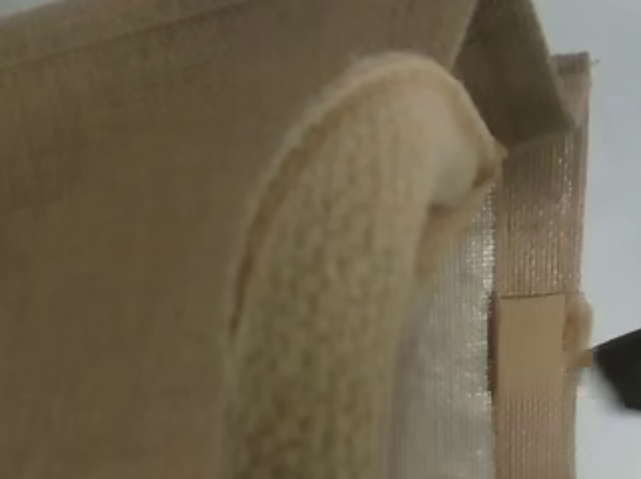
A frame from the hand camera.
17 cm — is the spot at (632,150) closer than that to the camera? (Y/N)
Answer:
N
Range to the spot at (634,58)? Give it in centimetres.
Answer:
43.1 cm
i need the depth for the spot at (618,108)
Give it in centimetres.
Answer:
42.5 cm
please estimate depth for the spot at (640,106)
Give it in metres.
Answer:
0.427 m
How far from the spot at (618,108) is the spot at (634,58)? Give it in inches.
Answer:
0.8 in
